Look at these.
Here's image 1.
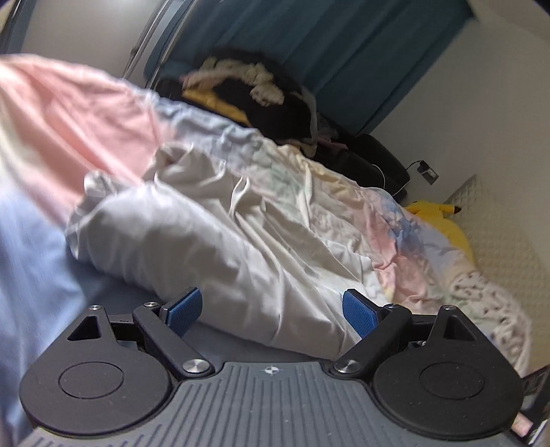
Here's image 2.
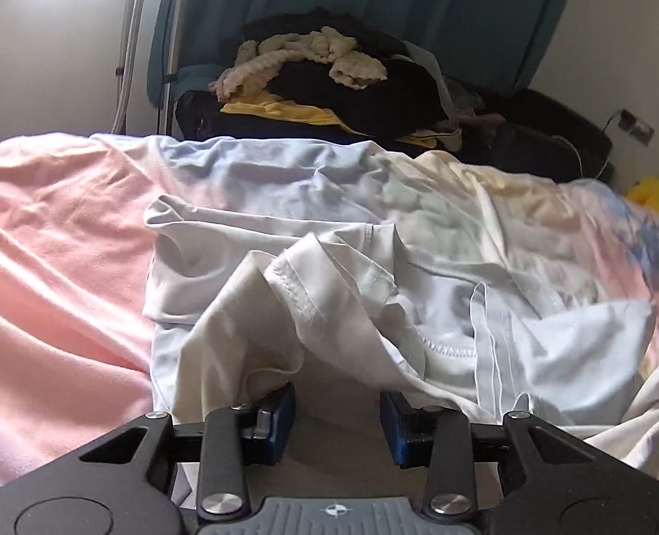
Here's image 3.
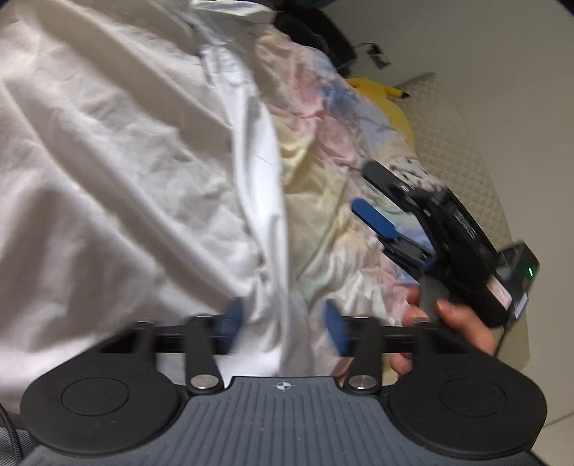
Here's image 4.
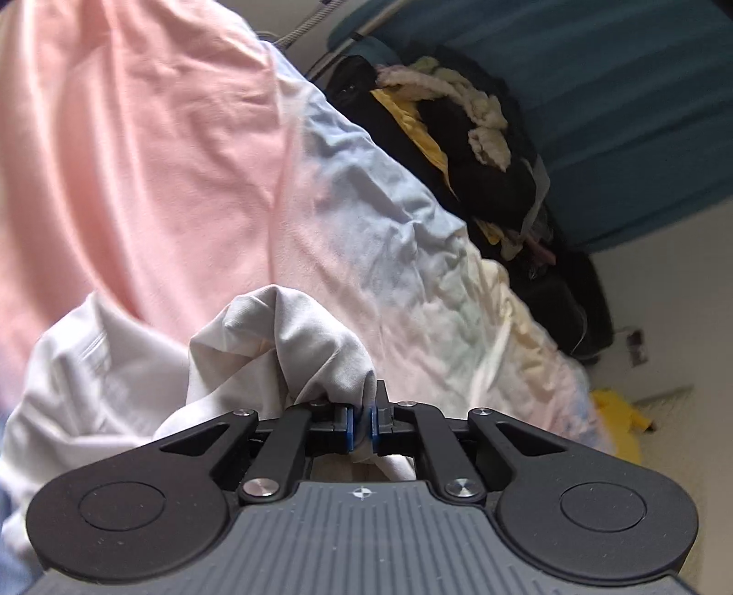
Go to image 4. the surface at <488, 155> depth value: 93.6 cm
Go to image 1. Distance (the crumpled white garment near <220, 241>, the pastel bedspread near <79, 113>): 28.7 cm
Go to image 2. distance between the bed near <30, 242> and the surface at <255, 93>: 93.7 cm
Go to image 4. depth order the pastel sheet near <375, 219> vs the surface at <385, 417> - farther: The pastel sheet near <375, 219>
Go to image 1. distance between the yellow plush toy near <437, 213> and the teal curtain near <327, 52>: 117.7 cm
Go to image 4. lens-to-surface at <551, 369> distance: 57.1 cm
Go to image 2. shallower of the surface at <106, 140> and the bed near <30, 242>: The bed near <30, 242>
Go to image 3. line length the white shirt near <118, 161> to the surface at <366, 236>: 45.5 cm
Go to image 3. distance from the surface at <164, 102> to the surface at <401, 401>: 23.2 cm
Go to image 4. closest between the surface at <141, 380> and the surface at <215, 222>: The surface at <141, 380>
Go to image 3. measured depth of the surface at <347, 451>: 3.8 cm
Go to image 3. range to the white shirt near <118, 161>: 13.3 cm
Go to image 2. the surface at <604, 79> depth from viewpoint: 124.0 cm
